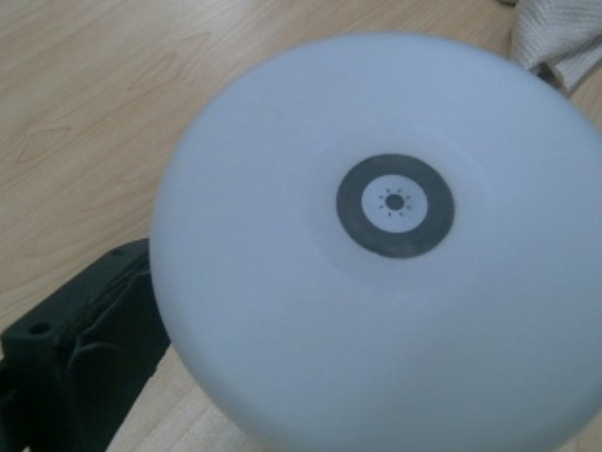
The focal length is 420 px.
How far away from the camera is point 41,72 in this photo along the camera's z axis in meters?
0.252

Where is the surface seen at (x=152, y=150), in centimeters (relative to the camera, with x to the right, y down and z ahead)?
(-7.8, -4.0, 22.4)

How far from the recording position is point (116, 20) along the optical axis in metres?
0.269

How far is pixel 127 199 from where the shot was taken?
21.2 centimetres

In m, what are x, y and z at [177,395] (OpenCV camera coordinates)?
(-0.050, 0.069, 0.172)

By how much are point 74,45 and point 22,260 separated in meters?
0.140

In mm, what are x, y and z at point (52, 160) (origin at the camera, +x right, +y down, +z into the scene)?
(-130, -34, 224)

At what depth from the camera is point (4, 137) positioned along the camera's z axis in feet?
0.761

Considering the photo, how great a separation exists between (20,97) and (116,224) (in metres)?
0.107

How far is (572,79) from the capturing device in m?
0.232

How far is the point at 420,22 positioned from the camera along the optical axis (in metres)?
0.257

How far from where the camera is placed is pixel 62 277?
0.196 meters

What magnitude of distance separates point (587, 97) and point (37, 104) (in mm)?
311

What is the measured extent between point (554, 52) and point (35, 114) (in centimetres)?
29.6

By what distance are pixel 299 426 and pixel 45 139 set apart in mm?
236

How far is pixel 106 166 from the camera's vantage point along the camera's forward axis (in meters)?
0.221

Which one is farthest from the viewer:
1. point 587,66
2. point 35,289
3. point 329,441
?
point 587,66

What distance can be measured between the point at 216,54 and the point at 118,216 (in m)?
0.114

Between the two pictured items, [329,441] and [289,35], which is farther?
[289,35]

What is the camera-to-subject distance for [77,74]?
250 millimetres

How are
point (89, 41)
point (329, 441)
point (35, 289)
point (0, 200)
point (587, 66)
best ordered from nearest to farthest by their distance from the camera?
point (329, 441)
point (35, 289)
point (0, 200)
point (587, 66)
point (89, 41)

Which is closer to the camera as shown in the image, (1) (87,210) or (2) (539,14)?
(1) (87,210)

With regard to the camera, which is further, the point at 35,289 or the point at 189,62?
the point at 189,62
